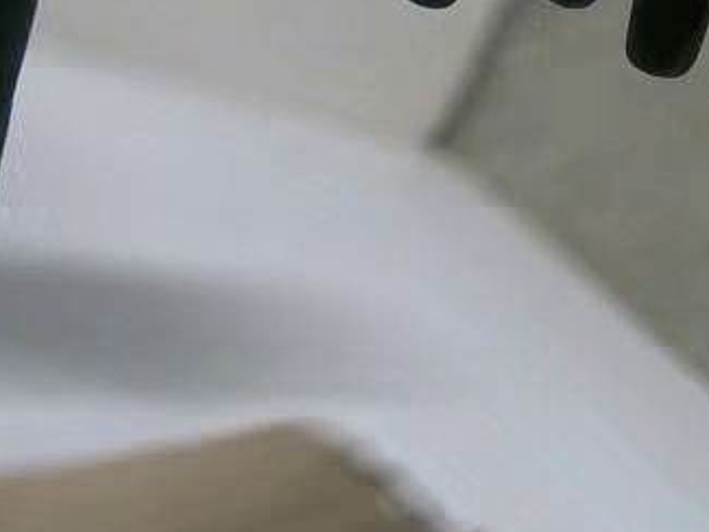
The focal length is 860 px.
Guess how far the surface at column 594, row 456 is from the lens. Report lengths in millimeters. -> 504
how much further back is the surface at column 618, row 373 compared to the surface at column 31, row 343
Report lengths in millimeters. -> 258
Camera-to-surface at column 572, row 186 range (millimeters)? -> 809
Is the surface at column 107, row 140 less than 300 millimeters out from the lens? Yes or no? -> No
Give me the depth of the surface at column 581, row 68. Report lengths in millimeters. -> 813
